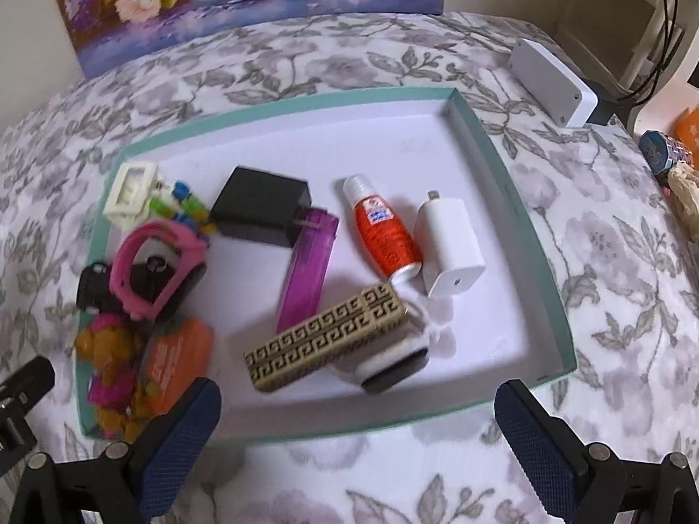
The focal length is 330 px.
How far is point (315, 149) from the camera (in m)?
0.238
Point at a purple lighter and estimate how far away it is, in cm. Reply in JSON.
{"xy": [306, 268], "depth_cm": 19.1}
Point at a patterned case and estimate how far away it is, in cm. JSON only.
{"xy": [328, 338], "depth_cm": 14.7}
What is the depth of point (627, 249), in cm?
20.7
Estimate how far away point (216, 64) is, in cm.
30.4
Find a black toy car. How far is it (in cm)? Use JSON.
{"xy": [94, 289], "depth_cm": 16.1}
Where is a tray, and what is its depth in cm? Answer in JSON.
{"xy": [511, 206], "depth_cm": 19.7}
